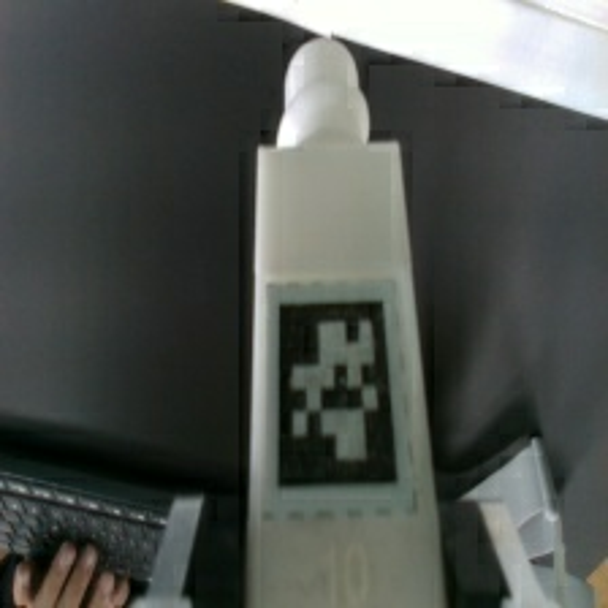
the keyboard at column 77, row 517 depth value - 0.410 m
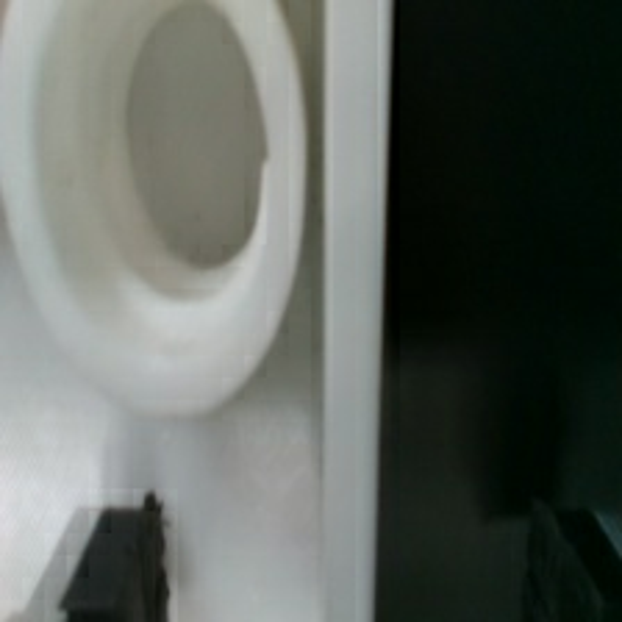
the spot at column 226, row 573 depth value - 0.094 m
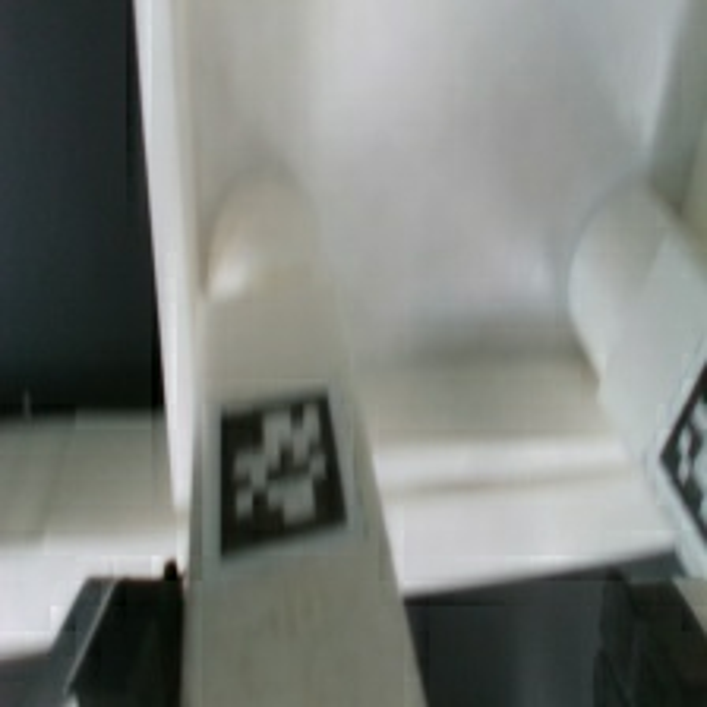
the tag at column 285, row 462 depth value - 0.089 m
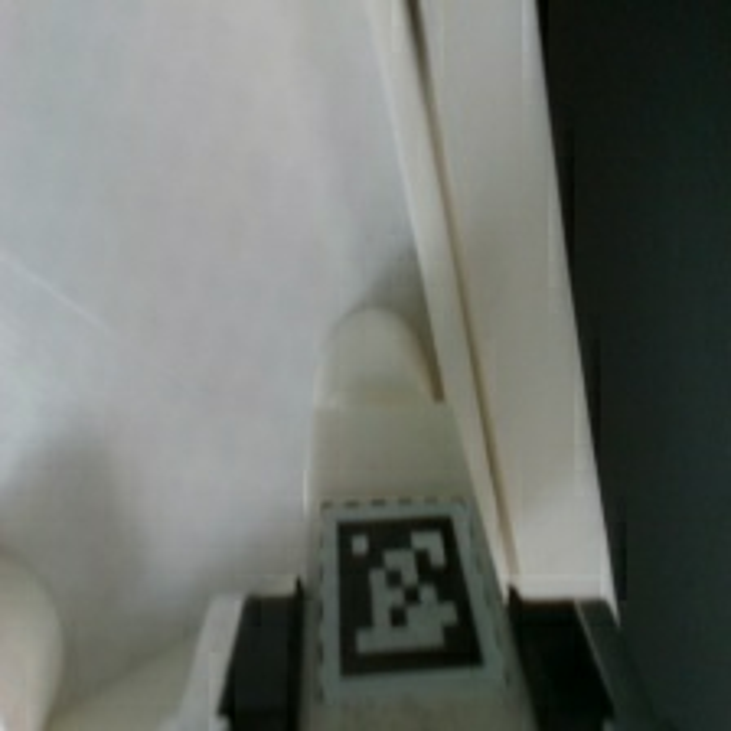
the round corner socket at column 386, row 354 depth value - 0.124 m
